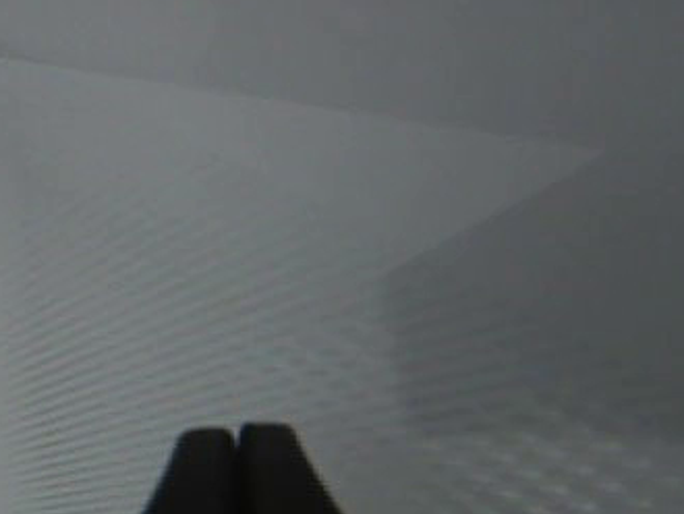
1. From where this photo was taken, how far away is pixel [119, 479]?
About 0.199 metres.
2. Is pixel [46, 500] less than 0.1 metres away from where the picture was taken?
No.
3. Which one's nearer, pixel [123, 427] or pixel [440, 471]?
Pixel [440, 471].
4. I'd like the distance from the camera to pixel [17, 38].
About 0.158 metres.
5. At what distance from the camera does pixel [81, 90] appear?
About 0.154 metres.
6. Tell me the distance from the viewpoint to pixel [102, 361].
About 0.184 metres.
7. Roughly how far is pixel [17, 38] from pixel [440, 471] in the actual scene?
About 0.092 metres.
